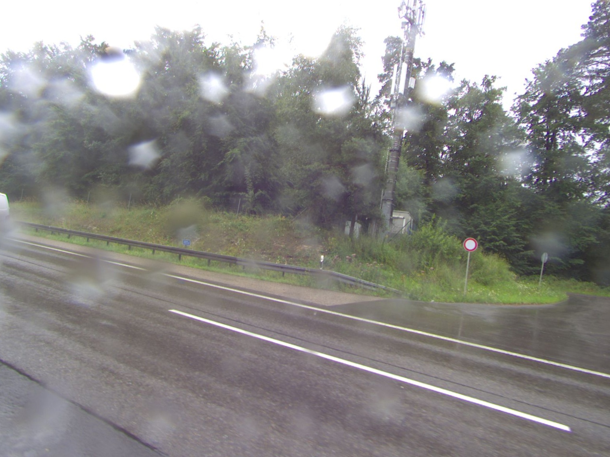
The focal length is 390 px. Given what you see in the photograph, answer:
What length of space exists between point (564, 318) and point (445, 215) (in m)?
31.3

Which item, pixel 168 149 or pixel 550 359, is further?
pixel 168 149

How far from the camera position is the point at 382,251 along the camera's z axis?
19.6m

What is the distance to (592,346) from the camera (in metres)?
9.59

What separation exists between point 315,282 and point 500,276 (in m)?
14.3

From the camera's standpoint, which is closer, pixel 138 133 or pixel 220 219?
pixel 220 219

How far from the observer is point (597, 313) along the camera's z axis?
18.0m

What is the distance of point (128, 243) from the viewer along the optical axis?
68.4 ft

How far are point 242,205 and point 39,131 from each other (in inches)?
1149

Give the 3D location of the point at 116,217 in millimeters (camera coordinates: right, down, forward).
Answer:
(-12801, -740, 25757)

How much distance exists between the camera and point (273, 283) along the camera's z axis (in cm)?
1500

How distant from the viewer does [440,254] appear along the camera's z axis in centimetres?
2061

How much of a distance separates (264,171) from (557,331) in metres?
23.5

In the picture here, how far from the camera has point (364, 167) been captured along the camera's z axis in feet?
61.4

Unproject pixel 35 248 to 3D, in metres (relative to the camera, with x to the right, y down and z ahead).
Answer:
(-10.69, 0.75, 14.93)

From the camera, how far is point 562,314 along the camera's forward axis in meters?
16.0

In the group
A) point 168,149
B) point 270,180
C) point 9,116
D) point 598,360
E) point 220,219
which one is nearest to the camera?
point 598,360

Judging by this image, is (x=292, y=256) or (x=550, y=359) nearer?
(x=550, y=359)

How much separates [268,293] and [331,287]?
4.83 m

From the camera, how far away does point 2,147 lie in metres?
49.8

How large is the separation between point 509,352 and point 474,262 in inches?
607

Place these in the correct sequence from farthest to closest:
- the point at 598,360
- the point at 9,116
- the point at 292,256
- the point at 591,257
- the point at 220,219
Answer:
1. the point at 591,257
2. the point at 9,116
3. the point at 220,219
4. the point at 292,256
5. the point at 598,360

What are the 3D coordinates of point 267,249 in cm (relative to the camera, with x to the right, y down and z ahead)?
(-187, 100, 1903)
